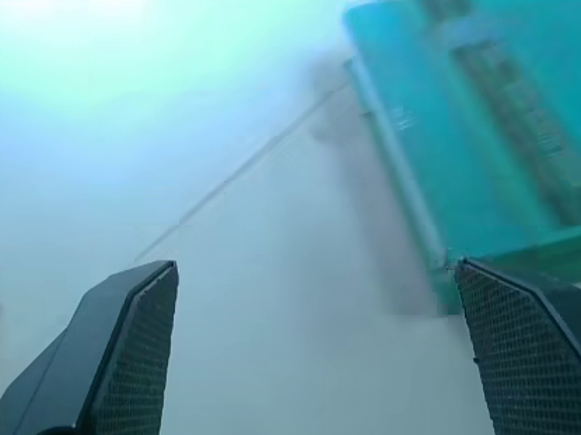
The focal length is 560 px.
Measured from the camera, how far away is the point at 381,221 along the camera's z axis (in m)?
0.24

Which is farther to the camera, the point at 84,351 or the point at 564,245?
the point at 564,245

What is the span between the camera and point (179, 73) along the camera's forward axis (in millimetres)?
337

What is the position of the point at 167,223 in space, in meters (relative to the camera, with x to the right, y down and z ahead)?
(-0.059, 0.003, 0.262)

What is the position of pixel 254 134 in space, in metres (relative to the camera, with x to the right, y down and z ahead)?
(-0.019, -0.043, 0.291)

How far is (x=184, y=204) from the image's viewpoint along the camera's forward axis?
0.879 feet

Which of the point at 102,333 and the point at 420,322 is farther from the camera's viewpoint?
the point at 420,322

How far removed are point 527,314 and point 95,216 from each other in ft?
0.77

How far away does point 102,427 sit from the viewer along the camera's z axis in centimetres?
6.2

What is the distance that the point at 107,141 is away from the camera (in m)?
0.31

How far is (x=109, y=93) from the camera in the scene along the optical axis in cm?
33.6

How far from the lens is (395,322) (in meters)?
0.21

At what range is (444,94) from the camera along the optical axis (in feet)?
0.79

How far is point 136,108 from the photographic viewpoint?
12.67 inches

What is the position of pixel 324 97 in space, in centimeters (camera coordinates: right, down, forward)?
(1.8, -6.5, 30.2)

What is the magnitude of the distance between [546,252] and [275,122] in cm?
15.5

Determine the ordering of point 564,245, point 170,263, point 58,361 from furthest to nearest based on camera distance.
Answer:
point 564,245
point 170,263
point 58,361

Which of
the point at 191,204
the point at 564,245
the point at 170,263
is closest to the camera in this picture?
the point at 170,263

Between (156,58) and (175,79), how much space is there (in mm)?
30

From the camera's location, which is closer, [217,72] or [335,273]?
[335,273]

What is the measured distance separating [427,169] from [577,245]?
5.9 centimetres

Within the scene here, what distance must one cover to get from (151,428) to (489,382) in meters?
0.06

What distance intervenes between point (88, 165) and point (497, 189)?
0.680ft
